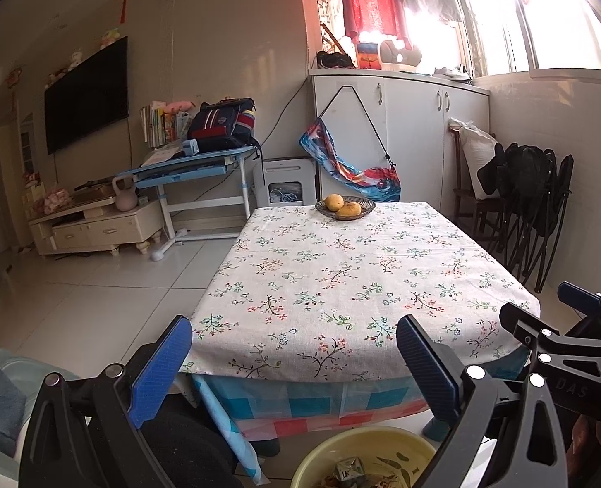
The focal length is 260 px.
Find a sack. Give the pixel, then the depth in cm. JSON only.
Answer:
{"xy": [472, 172], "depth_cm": 118.6}

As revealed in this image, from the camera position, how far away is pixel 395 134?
1.294 metres

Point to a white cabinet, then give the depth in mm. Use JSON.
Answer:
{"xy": [410, 135], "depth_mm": 1293}

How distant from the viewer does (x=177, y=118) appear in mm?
1362

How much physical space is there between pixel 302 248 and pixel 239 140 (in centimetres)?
92.6

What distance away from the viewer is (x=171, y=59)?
125.0 centimetres

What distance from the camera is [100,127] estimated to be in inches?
54.86

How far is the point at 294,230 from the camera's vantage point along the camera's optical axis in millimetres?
548

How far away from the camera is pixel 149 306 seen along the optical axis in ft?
3.295

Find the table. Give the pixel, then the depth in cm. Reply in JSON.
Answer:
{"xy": [336, 267], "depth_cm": 40.1}

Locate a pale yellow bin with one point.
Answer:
(315, 465)

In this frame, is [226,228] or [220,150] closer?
[220,150]

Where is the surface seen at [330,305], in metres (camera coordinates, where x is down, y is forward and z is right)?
(0.077, 0.314, 0.038)

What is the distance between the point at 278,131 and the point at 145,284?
121.5 centimetres

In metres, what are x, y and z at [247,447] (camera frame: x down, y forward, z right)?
(0.276, 0.259, -0.069)

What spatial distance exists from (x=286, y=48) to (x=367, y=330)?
169.7 cm

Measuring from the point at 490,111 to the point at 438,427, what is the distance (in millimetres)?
1761

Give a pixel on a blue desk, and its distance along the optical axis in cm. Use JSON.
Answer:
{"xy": [195, 172], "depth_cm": 116.9}

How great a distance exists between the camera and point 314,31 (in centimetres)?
129.1

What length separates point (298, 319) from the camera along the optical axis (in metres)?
0.292

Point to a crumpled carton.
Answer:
(350, 470)

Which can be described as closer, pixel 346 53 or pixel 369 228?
pixel 369 228

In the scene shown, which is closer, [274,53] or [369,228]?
[369,228]
